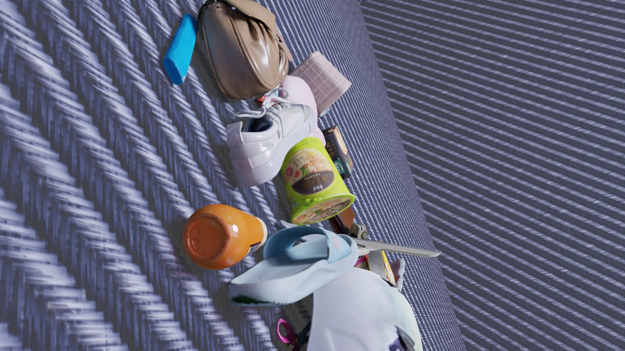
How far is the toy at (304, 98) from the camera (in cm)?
89.6
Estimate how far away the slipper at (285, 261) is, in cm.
57.1
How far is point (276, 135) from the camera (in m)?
0.620
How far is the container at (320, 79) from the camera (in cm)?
100.4
